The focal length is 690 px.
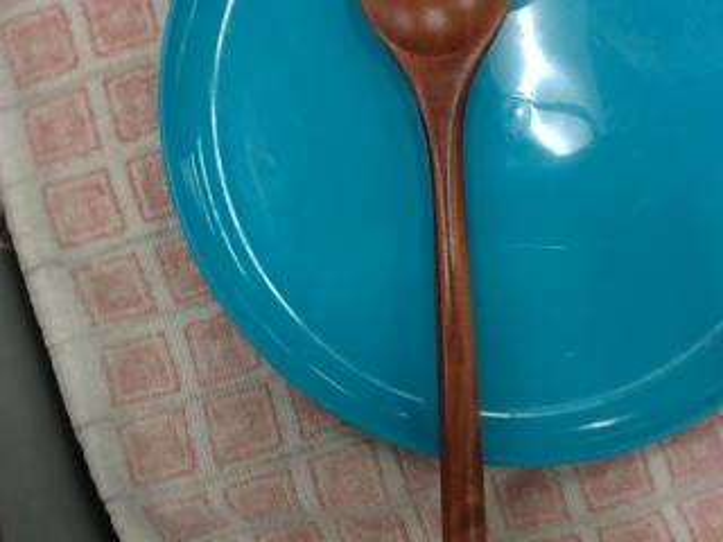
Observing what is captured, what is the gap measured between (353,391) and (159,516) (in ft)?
0.203

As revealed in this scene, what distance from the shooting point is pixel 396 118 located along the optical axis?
0.580ft

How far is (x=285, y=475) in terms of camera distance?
7.10 inches

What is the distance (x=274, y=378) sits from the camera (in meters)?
0.185

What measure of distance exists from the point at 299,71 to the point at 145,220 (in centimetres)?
5.6

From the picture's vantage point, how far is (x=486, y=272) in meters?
0.178

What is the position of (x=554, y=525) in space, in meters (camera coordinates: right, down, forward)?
(0.048, 0.067, 0.183)

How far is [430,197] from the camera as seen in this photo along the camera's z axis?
0.581ft

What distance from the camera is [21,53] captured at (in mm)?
183

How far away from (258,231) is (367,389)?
49mm

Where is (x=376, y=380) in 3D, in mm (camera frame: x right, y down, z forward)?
(1, 28, 176)

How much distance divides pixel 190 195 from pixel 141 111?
3.0 cm

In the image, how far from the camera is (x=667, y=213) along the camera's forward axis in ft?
0.581

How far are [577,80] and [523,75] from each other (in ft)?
0.045

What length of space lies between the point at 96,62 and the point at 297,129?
5.7 cm

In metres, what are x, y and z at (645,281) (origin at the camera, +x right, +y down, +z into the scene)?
(0.069, 0.003, 0.177)

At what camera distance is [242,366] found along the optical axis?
18.5cm

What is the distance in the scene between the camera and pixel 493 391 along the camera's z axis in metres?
0.178
